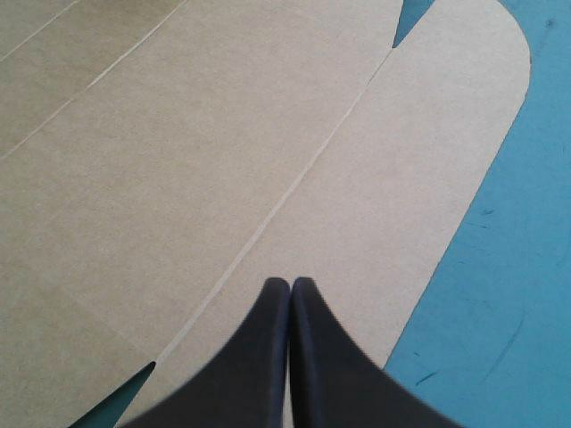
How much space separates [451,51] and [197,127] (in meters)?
0.200

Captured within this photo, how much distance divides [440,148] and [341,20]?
145mm

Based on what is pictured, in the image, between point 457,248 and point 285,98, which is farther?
point 285,98

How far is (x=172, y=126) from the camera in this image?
0.319 m

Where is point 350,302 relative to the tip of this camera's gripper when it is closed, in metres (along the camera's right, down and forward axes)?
(0.035, 0.028, 0.122)

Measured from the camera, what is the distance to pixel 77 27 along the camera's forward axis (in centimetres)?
38.4

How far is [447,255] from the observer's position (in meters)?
0.255

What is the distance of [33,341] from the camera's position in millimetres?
245

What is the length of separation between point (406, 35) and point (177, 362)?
289mm

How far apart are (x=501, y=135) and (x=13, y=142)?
1.118ft

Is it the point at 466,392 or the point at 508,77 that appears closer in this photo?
the point at 466,392

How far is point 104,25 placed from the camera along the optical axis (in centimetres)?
38.3

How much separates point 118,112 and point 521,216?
282 millimetres

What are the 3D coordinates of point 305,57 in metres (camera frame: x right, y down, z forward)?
(0.017, -0.107, 0.347)

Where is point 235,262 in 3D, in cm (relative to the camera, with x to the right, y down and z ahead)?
(-2.9, 4.1, 26.1)

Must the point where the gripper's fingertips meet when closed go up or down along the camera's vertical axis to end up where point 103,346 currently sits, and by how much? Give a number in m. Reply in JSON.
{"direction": "down", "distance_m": 0.051}

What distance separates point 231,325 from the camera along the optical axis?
242 mm

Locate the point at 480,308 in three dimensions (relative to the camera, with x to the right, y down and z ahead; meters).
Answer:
(0.105, 0.062, 0.239)

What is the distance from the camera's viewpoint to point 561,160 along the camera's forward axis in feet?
0.926

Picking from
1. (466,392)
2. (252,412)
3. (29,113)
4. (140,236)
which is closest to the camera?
(252,412)

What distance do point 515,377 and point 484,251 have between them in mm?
67

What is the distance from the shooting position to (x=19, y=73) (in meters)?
0.358

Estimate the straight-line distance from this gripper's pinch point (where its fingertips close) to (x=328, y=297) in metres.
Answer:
0.130

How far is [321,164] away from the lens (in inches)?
11.55

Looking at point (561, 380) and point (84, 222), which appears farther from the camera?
point (84, 222)

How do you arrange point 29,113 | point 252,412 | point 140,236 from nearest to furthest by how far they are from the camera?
point 252,412
point 140,236
point 29,113

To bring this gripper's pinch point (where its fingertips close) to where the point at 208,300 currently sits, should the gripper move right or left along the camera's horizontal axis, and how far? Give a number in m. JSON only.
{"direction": "left", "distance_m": 0.044}
